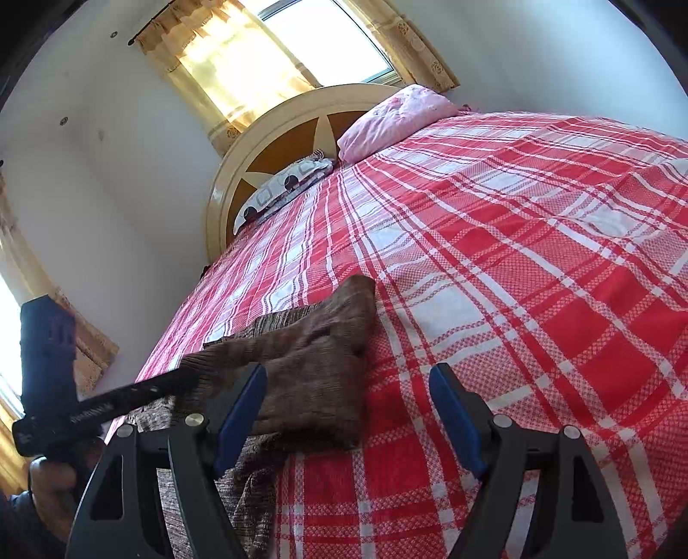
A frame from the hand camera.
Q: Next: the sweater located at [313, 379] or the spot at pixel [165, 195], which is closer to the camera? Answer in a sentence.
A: Of the sweater located at [313, 379] and the spot at pixel [165, 195], the camera is closer to the sweater located at [313, 379].
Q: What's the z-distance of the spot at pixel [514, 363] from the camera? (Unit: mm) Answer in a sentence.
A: The camera's distance to the spot at pixel [514, 363] comes out to 116 millimetres.
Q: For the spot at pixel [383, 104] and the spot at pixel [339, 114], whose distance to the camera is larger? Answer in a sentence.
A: Comparing the spot at pixel [383, 104] with the spot at pixel [339, 114], the object at greater depth is the spot at pixel [339, 114].
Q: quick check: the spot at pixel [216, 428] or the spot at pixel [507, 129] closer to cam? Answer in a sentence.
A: Of the spot at pixel [216, 428] and the spot at pixel [507, 129], the lower depth value goes to the spot at pixel [216, 428].
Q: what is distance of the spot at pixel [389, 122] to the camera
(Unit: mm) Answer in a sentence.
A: In this image, the depth of the spot at pixel [389, 122] is roughly 947 millimetres.
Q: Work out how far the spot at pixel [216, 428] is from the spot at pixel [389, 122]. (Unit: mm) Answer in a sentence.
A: distance from the spot at pixel [216, 428] to the spot at pixel [389, 122] is roughly 1199 millimetres
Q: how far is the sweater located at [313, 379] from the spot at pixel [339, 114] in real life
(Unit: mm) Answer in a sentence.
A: Going straight from the spot at pixel [339, 114] to the sweater located at [313, 379] covers 1576 millimetres.
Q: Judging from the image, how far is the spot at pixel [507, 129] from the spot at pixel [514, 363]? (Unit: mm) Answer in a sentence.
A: In the real scene, the spot at pixel [507, 129] and the spot at pixel [514, 363] are separated by 528 millimetres, point to point.
